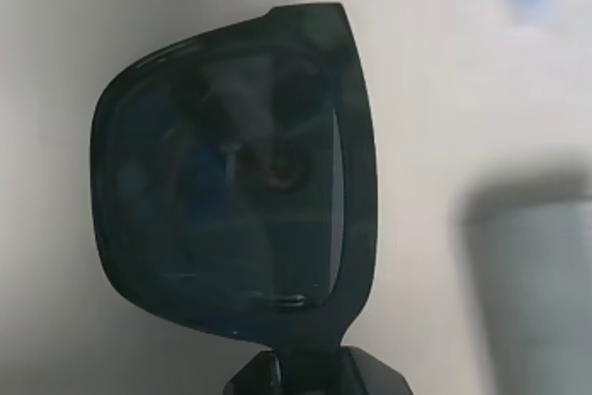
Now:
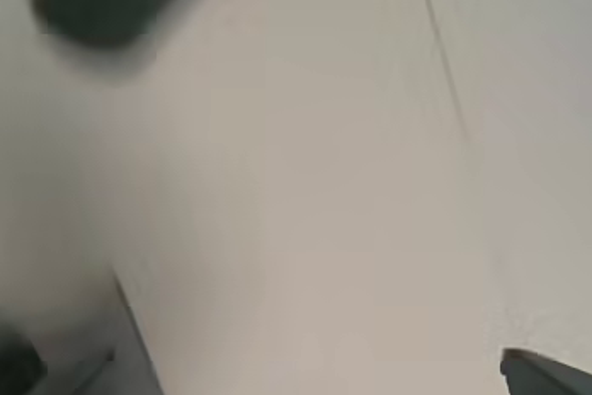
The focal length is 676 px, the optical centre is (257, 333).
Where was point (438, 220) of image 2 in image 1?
out of view
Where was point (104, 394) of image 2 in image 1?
on the gripper
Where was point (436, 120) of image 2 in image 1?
out of view
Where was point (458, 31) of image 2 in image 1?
out of view
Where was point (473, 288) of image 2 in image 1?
out of view
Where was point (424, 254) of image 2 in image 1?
out of view
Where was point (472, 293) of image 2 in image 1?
out of view
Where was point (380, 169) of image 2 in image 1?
out of view
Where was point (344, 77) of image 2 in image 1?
out of view
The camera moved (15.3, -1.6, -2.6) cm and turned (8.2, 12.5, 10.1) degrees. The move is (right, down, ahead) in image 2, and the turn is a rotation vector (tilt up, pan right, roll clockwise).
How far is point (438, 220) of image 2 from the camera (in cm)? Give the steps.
Match in image 1: out of view, so can't triangulate
Depth ≈ 41.8 cm
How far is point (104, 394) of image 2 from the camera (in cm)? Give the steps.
Match in image 1: it moves with the camera, so can't triangulate
Depth ≈ 12.0 cm
